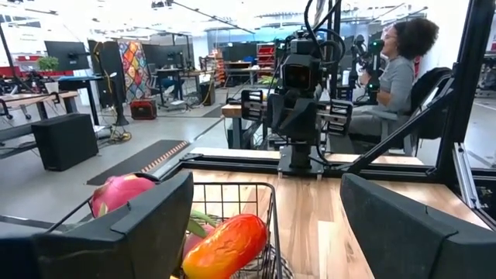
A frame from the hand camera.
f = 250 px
<question>Is the end effector offset to the right relative to the red pepper at x=233, y=244?</question>
<answer>Yep.</answer>
<question>gripper needs to avoid the green leaf at x=195, y=229 — move left or right?</question>
<answer>Right.</answer>
